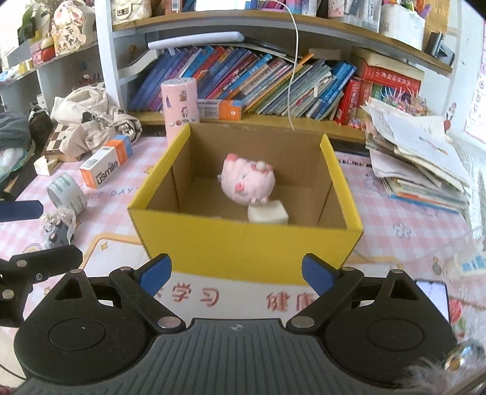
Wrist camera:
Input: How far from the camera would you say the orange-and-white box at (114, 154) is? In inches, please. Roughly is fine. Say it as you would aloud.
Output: eighteen inches
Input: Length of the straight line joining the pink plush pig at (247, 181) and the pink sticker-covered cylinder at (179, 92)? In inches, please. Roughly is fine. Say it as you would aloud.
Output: eleven inches
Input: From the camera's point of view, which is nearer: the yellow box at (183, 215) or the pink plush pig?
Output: the yellow box
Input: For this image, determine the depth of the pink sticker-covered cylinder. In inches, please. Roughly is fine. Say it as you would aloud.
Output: seventeen inches
